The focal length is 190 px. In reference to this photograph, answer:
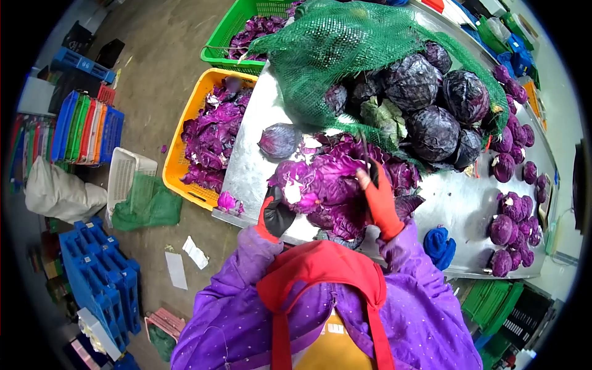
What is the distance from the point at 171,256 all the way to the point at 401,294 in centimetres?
154.9

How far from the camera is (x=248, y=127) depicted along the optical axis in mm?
482

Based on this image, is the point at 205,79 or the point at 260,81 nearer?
the point at 260,81

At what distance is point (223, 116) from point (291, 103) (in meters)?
0.468

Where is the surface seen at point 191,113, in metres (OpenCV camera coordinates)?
(-0.485, -0.335, 0.720)

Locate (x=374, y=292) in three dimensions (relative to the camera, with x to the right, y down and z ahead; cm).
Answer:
(11.6, 16.0, 23.8)

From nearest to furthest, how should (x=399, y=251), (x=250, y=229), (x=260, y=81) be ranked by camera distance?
(x=399, y=251), (x=250, y=229), (x=260, y=81)

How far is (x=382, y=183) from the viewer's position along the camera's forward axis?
33.8cm

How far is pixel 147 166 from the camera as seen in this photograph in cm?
107.0

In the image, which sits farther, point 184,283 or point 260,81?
point 184,283

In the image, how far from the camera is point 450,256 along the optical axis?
0.420m

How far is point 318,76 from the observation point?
326mm

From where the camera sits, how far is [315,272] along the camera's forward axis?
220 mm

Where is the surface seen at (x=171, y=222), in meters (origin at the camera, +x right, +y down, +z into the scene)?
(-0.946, 0.268, 1.174)

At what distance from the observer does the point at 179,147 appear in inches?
28.71

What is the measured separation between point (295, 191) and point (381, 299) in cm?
22.9

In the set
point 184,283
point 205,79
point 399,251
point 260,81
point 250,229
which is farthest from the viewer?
point 184,283

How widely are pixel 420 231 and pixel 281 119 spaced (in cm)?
52.2

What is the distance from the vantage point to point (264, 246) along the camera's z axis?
0.350m

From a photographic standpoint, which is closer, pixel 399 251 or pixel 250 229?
pixel 399 251

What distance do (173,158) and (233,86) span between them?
418 mm

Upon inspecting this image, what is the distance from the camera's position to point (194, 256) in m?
1.212

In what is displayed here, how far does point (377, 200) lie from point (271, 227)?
21.3 cm
